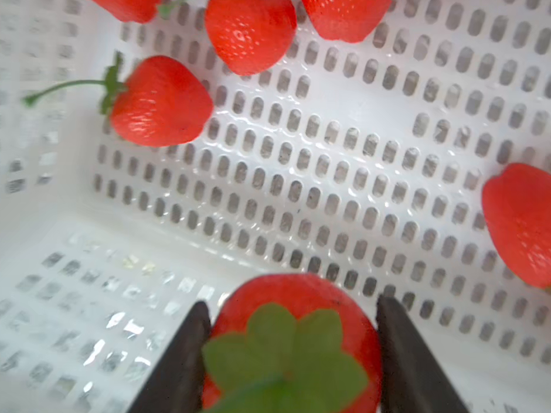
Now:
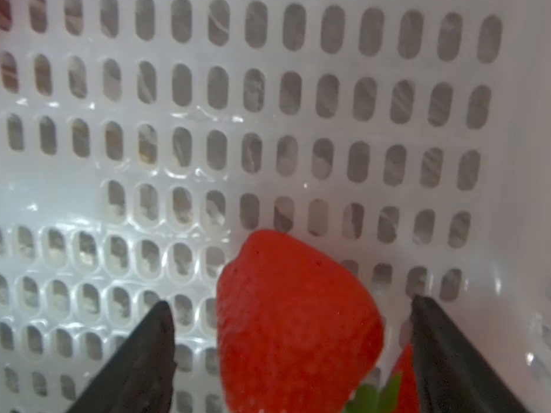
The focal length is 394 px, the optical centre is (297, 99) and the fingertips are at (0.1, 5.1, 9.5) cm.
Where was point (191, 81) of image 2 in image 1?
[492, 65]
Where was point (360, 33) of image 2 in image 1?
out of view
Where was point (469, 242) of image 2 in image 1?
out of view
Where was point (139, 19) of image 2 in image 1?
[473, 22]
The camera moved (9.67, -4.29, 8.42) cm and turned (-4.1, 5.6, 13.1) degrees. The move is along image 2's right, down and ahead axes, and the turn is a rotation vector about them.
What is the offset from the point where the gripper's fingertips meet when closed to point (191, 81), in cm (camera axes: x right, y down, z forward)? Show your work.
Match in image 1: (492, 65)
Lens distortion: small
Corrected for the turn = (492, 65) rotated by (4.1, -5.6, -13.1) degrees = (433, 1)
Disparity in x = 433 - 191 = 242 px
Pixels from centre = 433 - 297 = 136 px
Depth = (focal length · move right - pixels from centre · move ahead) / disparity = (394 · 9.67 - 136 · 8.42) / 242 = (3809.98 - 1145.12) / 242 = 2664.86 / 242 = 11.0 cm
Right of the camera = (x - centre x) · depth / focal length = (191 - 297) · 11.0 / 394 = -3.0 cm
Down from the camera = (y - centre y) · depth / focal length = (81 - 99) · 11.0 / 394 = -0.5 cm
From the fingertips = (right, down, depth) - fingertips = (-3.0, -0.5, 11.0) - (0.1, 5.1, 9.5) = (-3.1, -5.6, 1.5) cm
If I closed now, would that point be between the fingertips? no
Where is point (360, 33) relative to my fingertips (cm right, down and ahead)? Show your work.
Match in image 1: out of view, so can't triangulate
Depth ≈ 10.3 cm
Right of the camera = (x - centre x) · depth / focal length = (360 - 297) · 10.3 / 394 = 1.6 cm
Down from the camera = (y - centre y) · depth / focal length = (33 - 99) · 10.3 / 394 = -1.7 cm
From the fingertips = (right, down, depth) - fingertips = (1.6, -1.7, 10.3) - (0.1, 5.1, 9.5) = (1.5, -6.8, 0.8) cm
If I closed now, would that point be between the fingertips? no
